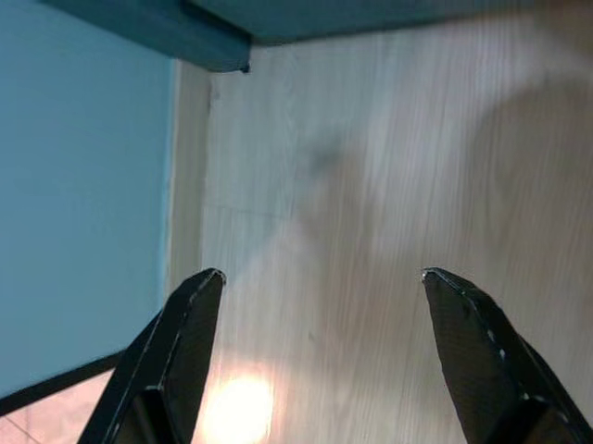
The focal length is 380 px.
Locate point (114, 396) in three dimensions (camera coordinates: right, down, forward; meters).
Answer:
(-0.032, 0.031, 0.064)

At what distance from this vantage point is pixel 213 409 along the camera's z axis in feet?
1.996

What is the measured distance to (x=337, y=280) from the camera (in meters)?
0.494

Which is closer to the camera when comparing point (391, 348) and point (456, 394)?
point (456, 394)

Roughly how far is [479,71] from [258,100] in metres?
0.304

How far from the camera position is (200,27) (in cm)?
48.7

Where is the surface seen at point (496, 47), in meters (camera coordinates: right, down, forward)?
(0.211, -0.185, 0.403)

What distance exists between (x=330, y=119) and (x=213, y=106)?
21.8 cm

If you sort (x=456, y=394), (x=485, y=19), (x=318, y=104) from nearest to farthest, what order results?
(x=456, y=394) < (x=485, y=19) < (x=318, y=104)

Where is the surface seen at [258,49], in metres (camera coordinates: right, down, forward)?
(-0.062, -0.258, 0.569)

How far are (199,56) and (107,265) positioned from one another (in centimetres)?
32.6

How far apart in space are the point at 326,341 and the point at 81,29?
49.1 cm

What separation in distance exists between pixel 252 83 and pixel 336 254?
29.4 cm

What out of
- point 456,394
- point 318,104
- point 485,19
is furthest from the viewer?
point 318,104

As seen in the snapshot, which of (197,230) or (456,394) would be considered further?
(197,230)

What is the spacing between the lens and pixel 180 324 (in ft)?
0.257

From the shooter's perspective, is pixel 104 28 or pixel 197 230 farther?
pixel 197 230

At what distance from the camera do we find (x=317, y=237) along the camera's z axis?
0.511m

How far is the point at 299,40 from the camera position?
52.6 centimetres

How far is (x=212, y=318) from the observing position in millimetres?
101

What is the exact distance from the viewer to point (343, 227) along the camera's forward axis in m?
0.491

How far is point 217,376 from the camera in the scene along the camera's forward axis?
0.597m

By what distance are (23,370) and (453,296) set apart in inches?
21.60
